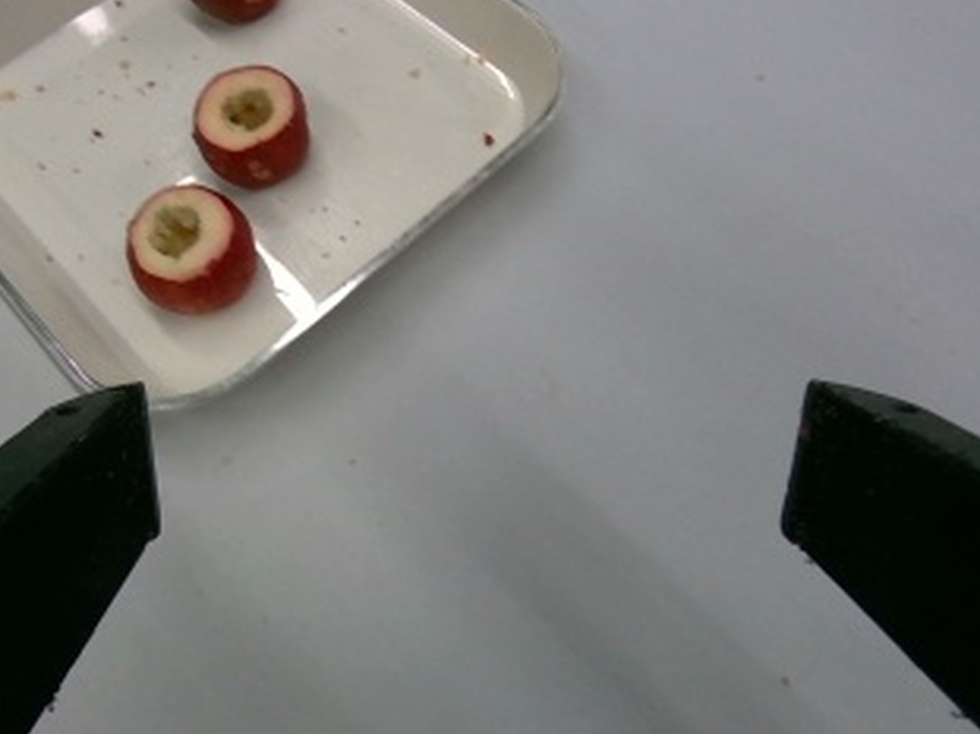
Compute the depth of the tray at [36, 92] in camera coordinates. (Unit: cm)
The depth is 20.5 centimeters.
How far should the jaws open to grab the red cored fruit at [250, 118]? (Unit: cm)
Best guess: 2.8 centimeters.
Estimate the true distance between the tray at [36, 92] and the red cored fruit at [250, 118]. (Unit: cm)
It comes to 7.6 centimeters.
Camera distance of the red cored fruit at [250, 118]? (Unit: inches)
Somewhere near 7.1 inches.
